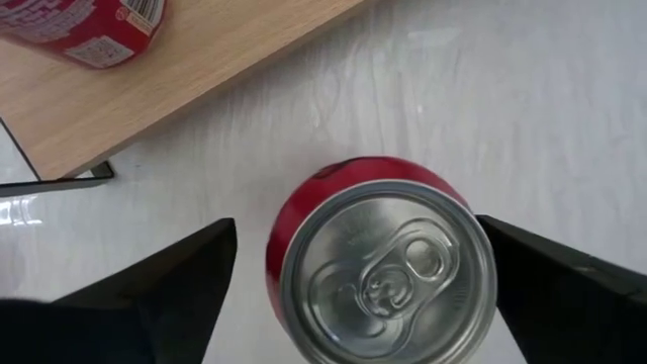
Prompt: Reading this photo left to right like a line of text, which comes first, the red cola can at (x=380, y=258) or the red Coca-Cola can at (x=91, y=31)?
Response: The red Coca-Cola can.

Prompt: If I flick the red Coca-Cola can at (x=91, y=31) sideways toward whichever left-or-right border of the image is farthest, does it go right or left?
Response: Right.

